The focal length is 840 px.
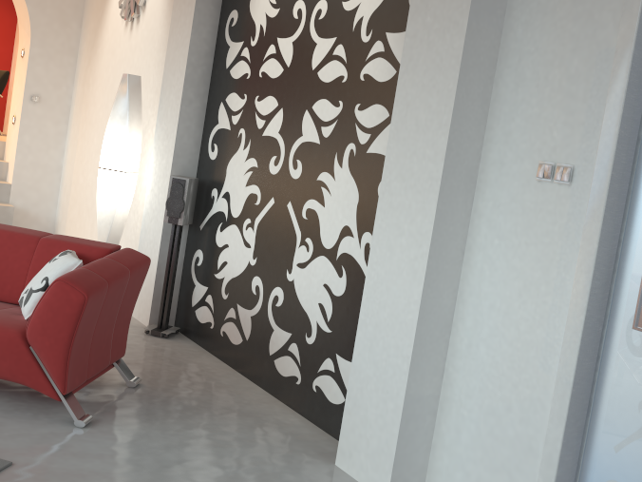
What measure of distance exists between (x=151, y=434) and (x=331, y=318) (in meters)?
1.11

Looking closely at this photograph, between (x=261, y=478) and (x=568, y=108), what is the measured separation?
201 cm

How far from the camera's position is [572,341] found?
10.4ft

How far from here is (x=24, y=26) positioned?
27.9 ft

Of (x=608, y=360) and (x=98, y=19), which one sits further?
(x=98, y=19)

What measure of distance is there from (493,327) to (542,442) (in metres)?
0.49

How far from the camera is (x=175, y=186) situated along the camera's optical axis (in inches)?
223

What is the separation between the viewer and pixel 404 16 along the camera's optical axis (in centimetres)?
414

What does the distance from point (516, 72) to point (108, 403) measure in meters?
2.56

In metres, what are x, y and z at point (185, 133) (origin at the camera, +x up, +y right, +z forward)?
(0.76, -0.96, 5.88)

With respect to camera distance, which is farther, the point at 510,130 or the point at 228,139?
the point at 228,139

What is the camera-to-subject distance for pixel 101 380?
465 centimetres

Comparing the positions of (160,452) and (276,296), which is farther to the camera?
(276,296)

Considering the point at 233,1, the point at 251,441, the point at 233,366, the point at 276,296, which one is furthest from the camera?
the point at 233,1

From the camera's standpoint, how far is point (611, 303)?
320cm

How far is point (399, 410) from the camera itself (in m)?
3.67

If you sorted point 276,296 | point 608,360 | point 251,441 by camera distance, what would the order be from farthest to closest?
point 276,296 → point 251,441 → point 608,360

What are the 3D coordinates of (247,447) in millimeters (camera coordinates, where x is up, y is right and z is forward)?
(-979, -352, 4048)

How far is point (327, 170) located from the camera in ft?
15.1

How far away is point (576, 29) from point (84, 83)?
6.13 m

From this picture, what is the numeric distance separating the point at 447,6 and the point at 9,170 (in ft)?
20.7

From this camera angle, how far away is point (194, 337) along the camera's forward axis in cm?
582

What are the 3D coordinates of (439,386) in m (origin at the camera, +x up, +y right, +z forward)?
(-0.63, 0.51, 3.75)
